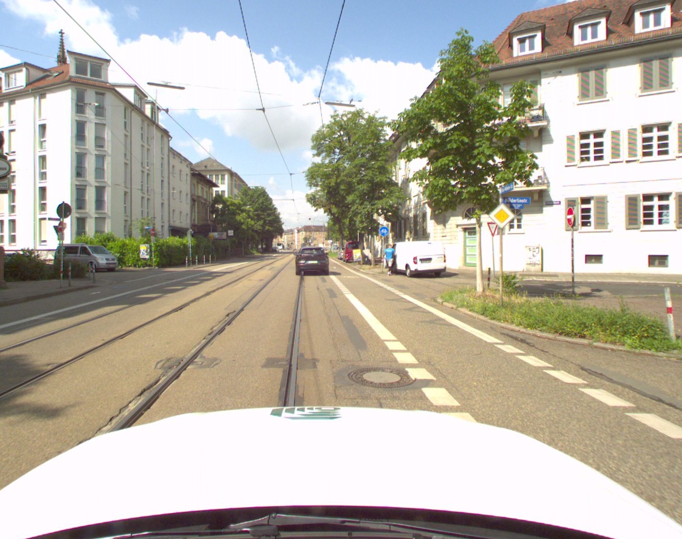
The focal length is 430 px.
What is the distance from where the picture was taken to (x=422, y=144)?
11.8m

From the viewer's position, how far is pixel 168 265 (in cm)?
3375

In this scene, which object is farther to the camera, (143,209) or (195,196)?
(195,196)

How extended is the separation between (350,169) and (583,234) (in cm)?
1434

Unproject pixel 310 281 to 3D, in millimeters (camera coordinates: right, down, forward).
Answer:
(-1446, 481, 18857)

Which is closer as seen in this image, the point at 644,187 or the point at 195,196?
the point at 644,187

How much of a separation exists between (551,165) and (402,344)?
20.5 m

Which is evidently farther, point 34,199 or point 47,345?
point 34,199

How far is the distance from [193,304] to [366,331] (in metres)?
5.71

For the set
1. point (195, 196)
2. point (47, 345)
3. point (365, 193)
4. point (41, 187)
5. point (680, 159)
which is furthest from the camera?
point (195, 196)

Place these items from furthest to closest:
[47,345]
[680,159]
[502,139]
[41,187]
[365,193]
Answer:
[41,187], [365,193], [680,159], [502,139], [47,345]

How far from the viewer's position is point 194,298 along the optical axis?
495 inches

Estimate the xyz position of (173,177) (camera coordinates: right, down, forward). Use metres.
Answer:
(-21.88, -11.75, 52.88)

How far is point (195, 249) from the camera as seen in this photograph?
41980mm

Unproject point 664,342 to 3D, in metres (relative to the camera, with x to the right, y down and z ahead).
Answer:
(4.81, 1.07, 7.08)

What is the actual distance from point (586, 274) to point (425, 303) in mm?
13692

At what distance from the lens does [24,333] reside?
738 cm

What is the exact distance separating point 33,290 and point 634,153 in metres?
27.2

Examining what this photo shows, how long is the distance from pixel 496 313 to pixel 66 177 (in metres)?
36.5

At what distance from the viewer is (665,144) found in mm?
25869

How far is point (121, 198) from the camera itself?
37.5 metres

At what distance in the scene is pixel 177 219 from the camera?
180ft

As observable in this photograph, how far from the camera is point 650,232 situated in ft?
72.9
